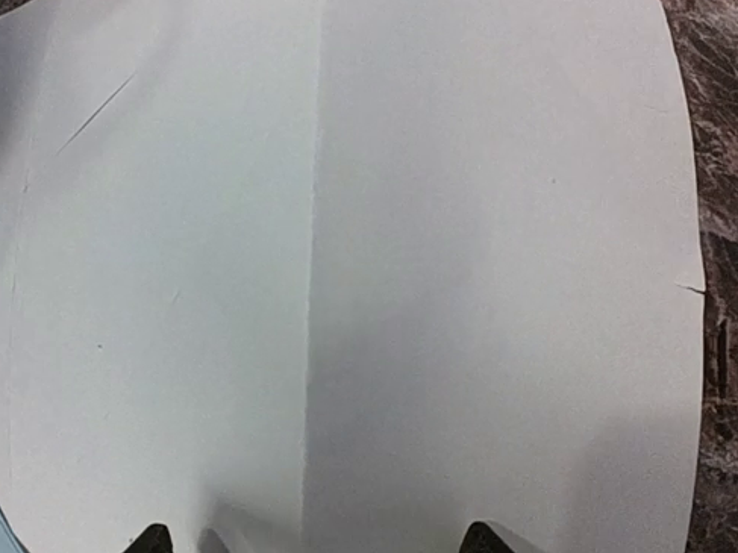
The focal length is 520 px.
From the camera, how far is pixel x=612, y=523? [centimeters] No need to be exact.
It's about 9 cm away.
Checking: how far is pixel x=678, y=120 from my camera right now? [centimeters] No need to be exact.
About 11 cm from the camera.
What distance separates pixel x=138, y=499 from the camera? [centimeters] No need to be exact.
11 cm from the camera.
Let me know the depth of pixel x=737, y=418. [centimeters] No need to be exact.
Looks like 9 cm.
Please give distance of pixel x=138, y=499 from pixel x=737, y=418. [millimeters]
My estimate is 139 mm.
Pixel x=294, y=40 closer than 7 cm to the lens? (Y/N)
N
